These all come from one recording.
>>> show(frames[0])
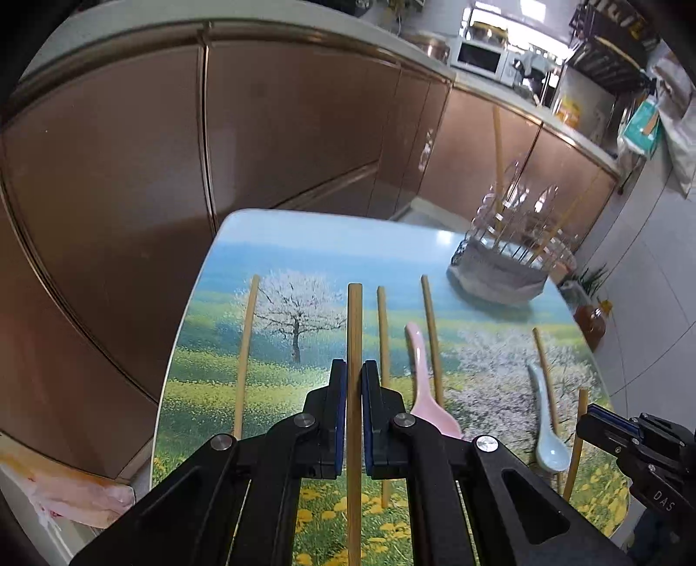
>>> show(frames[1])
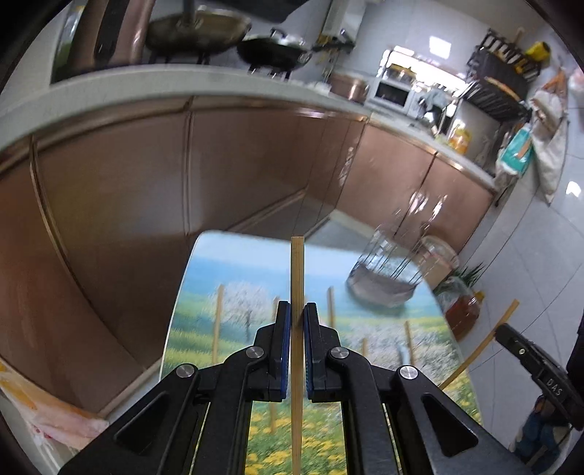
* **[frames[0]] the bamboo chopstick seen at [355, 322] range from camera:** 5.3 inches.
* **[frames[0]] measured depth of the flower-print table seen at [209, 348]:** 9.1 inches.
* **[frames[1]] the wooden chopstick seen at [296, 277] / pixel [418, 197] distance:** 52.0 inches.
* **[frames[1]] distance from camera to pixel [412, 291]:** 16.9 inches.
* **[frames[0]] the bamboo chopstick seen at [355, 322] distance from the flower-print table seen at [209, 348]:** 6.9 inches.
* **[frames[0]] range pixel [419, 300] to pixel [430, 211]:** 47.4 inches.
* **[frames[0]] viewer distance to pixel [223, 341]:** 9.4 inches.
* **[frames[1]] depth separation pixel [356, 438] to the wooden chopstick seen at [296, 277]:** 3.4 inches.
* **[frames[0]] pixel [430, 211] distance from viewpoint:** 54.3 inches.
